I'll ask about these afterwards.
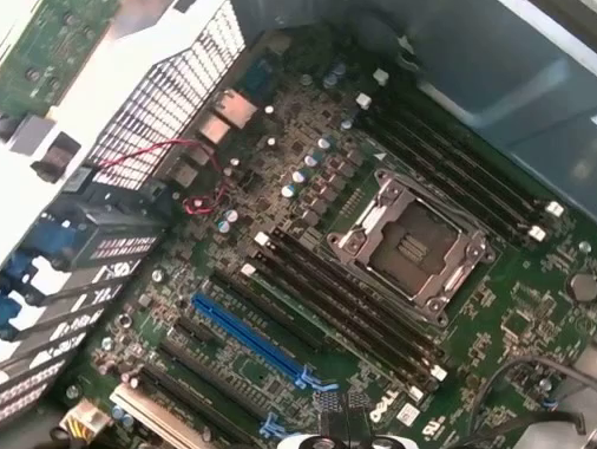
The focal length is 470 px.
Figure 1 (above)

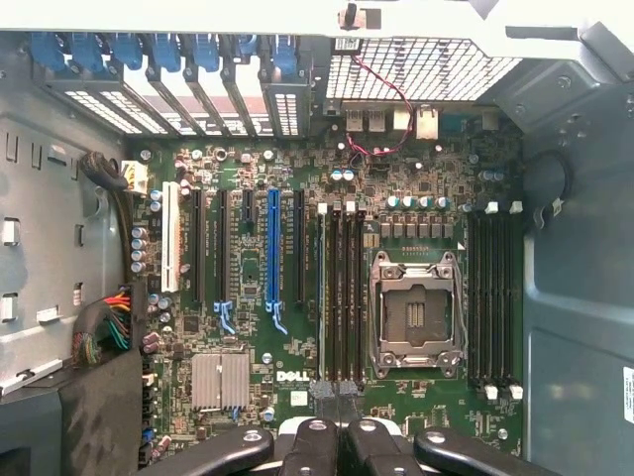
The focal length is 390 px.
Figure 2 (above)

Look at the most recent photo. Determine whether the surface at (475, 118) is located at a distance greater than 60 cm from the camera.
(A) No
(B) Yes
A
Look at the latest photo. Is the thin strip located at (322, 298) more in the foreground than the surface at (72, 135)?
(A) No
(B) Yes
A
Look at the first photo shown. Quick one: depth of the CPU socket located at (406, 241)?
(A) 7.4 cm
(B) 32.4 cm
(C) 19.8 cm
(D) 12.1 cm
B
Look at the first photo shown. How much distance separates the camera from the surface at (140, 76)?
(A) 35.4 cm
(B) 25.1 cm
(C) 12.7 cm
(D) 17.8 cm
D
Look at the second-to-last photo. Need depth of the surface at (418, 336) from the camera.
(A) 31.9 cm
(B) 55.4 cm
A
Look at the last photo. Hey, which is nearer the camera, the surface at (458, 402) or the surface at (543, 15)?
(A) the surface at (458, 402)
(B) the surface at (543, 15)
B
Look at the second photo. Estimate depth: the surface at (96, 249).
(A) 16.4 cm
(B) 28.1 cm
B
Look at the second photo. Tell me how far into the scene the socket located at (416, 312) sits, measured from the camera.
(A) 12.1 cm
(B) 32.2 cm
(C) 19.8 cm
B
